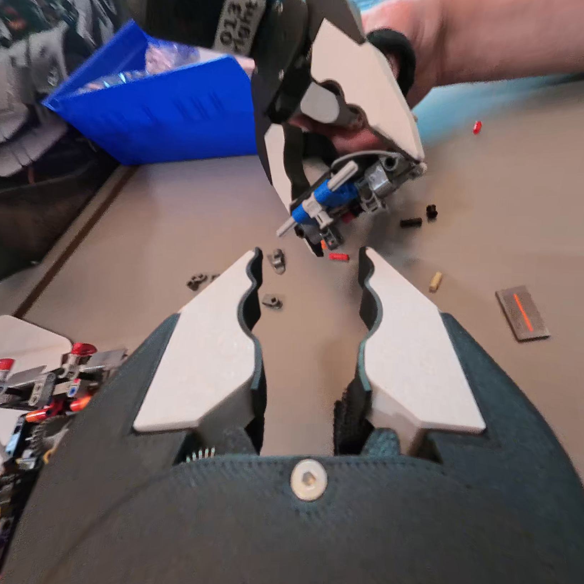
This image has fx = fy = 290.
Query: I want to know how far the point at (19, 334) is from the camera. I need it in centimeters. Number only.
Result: 32.0
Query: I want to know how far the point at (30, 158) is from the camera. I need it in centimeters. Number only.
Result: 36.1
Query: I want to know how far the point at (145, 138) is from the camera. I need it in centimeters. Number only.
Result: 36.0
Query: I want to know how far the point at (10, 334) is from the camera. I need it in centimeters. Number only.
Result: 32.6
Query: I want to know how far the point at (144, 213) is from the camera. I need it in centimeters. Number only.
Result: 35.7
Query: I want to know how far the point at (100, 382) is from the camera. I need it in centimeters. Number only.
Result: 21.6
